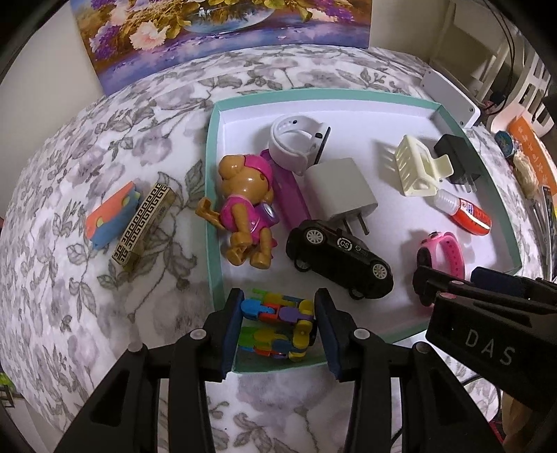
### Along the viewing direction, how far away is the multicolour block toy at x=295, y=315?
105mm

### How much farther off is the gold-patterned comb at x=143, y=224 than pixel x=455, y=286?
67mm

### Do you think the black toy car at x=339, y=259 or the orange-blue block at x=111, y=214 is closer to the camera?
The black toy car

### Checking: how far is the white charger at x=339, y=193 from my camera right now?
138mm

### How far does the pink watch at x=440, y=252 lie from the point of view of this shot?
148mm

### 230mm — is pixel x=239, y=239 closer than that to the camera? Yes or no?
Yes

